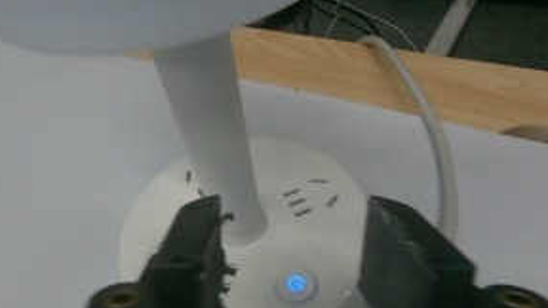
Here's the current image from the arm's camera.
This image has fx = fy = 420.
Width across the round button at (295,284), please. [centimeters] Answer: 1.6 cm.
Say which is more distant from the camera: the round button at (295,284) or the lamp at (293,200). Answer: The lamp.
